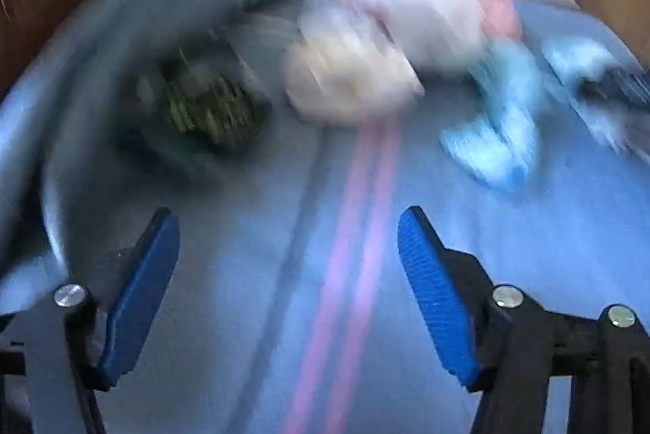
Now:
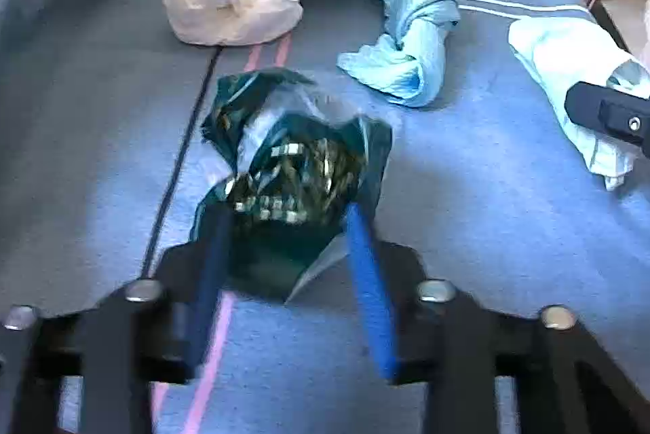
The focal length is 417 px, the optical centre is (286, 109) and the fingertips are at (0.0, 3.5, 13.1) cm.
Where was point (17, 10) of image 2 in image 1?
[134, 66]
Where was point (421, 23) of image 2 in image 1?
[516, 106]
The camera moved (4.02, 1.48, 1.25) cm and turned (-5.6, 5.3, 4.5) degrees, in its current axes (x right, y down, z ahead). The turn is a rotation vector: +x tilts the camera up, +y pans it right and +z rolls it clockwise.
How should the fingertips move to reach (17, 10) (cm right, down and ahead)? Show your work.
In image 1: (134, 66)
Lens distortion: too large to triangulate
Depth ≈ 17.7 cm
Right of the camera ≈ -13.7 cm
Down from the camera ≈ -5.1 cm
From the fingertips = (right, down, depth) − fingertips = (-13.7, -5.1, 17.7) − (0.0, 3.5, 13.1) = (-13.7, -8.6, 4.6) cm
Between the fingers? no
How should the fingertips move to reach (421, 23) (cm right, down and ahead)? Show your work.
In image 1: (516, 106)
Lens distortion: too large to triangulate
Depth ≈ 20.7 cm
Right of the camera ≈ 7.1 cm
Down from the camera ≈ -4.5 cm
From the fingertips = (right, down, depth) − fingertips = (7.1, -4.5, 20.7) − (0.0, 3.5, 13.1) = (7.1, -8.0, 7.6) cm
Between the fingers? no
